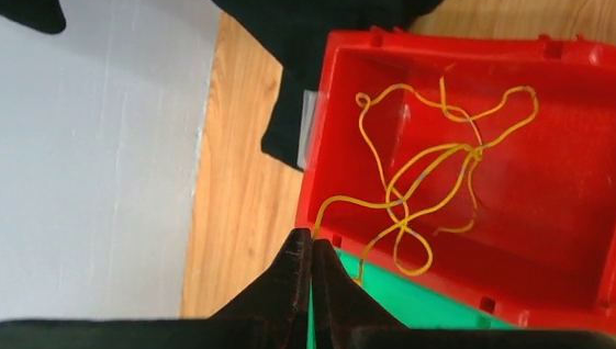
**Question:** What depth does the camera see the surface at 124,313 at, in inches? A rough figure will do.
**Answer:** Around 19 inches.

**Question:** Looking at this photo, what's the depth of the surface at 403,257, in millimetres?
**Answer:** That's 245 millimetres.

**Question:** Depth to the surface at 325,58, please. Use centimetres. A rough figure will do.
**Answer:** The camera is 27 centimetres from the surface at 325,58.

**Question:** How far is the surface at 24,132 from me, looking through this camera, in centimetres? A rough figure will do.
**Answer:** Maybe 37 centimetres.

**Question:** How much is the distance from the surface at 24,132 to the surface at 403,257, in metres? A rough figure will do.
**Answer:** They're about 0.30 metres apart.

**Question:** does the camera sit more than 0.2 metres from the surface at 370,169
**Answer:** Yes.

